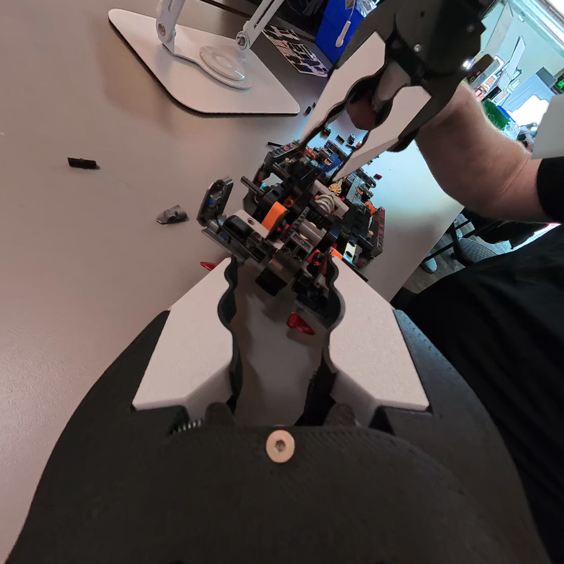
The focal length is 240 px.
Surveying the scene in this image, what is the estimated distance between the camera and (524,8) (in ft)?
12.92

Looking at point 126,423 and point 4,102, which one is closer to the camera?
point 126,423

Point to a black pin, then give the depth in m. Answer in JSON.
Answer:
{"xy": [81, 162], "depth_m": 0.172}

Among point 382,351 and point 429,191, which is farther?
point 429,191

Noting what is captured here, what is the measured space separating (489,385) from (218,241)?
1.026 feet

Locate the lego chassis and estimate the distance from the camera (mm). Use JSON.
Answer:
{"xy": [305, 225], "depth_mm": 153}

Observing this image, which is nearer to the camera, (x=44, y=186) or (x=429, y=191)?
(x=44, y=186)

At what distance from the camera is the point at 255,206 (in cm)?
16.2

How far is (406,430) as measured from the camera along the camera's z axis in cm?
5.5

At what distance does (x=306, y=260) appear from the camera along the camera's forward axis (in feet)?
0.48

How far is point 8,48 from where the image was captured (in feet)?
0.63

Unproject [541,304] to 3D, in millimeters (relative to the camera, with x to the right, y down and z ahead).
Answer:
(270, 24, 246)

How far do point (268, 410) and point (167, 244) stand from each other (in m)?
0.14

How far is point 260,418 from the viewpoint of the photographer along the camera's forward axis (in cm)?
15.5

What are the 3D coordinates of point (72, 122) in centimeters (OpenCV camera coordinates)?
(-16.7, -12.7, 18.9)

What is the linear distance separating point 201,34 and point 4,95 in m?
0.30

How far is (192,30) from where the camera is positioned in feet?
1.11

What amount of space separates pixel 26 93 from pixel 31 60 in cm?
4.4

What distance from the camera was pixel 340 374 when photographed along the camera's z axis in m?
0.07
